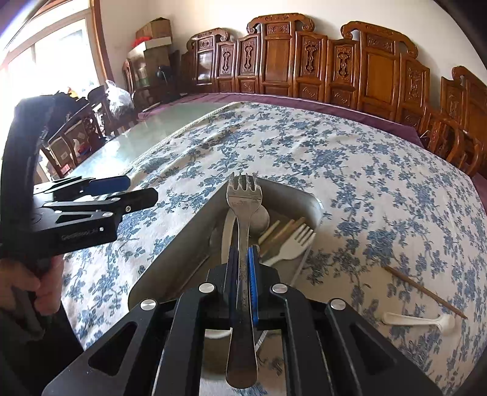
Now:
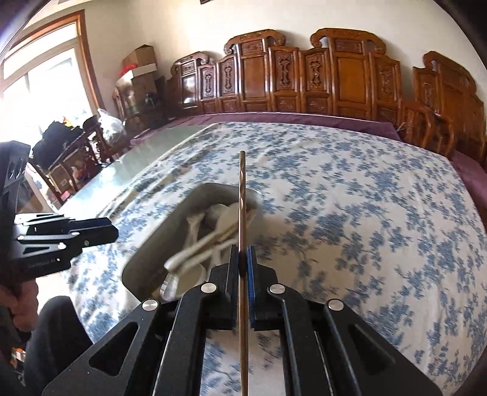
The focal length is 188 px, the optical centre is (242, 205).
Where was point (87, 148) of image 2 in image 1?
[90, 120]
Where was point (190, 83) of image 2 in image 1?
[206, 60]
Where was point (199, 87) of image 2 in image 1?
[216, 64]
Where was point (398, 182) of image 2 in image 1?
[434, 199]
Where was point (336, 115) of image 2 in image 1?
[360, 111]
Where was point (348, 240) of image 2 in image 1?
[398, 263]
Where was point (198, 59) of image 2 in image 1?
[218, 36]
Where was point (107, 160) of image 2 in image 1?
[112, 133]
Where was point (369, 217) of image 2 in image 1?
[414, 236]
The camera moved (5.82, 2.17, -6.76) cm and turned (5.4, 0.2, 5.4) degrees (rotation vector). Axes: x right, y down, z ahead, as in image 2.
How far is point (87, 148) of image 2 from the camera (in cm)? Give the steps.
In image 1: (90, 120)
Lens distortion: too large to triangulate
Depth by eye ≈ 93.0 cm
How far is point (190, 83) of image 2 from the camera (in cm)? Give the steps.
In image 1: (206, 60)
Lens distortion: too large to triangulate
Depth by eye ≈ 147.7 cm
